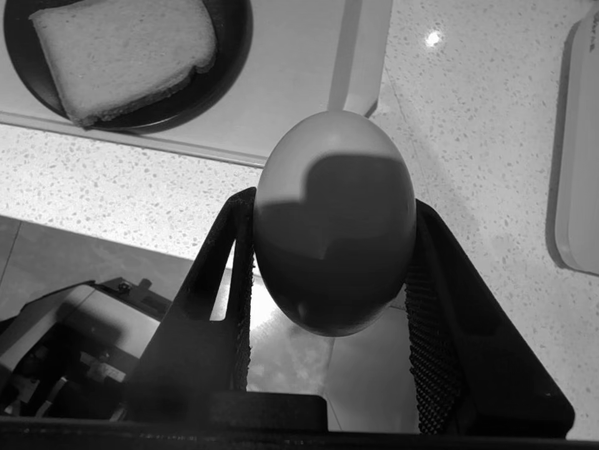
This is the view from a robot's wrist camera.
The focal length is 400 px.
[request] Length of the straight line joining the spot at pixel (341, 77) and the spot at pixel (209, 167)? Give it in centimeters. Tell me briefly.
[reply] It comes to 13.4cm.
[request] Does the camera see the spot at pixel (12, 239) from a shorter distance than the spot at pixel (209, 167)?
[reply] No.
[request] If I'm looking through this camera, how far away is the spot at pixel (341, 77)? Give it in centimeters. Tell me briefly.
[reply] Roughly 33.9cm.
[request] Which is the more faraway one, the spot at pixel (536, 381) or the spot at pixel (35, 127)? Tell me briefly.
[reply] The spot at pixel (35, 127) is more distant.
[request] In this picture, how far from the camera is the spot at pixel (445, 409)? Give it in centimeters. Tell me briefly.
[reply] It's about 7.5cm away.
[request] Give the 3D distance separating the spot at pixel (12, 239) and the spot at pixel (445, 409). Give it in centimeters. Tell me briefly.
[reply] Estimated: 136.9cm.
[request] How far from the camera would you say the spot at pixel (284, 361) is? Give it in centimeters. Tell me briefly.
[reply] Maybe 111.7cm.
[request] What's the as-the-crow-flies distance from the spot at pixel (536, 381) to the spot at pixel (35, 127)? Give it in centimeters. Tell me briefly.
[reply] Somewhere around 37.5cm.
